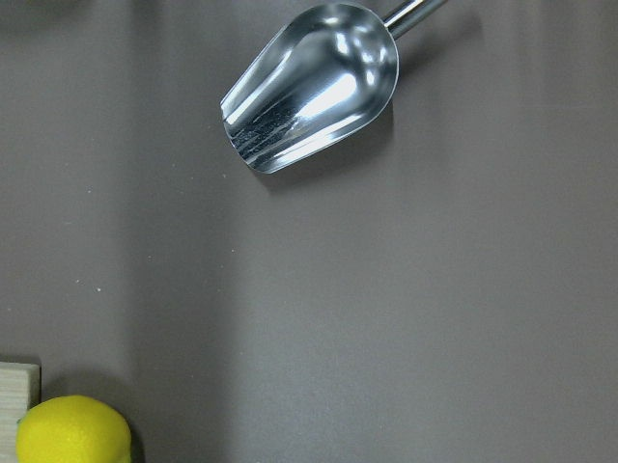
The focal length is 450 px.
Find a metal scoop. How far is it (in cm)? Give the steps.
Location: (323, 79)
Edges: (296, 19), (375, 118)
Apparent size = sqrt((375 - 296)^2 + (118 - 19)^2) = 127 px
True size: about 9.5 cm
Depth = focal length * true size / apparent size = 450 * 9.5 / 127 = 33.7 cm
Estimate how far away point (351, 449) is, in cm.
37.5
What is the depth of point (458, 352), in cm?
37.1
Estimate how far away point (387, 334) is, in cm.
37.2
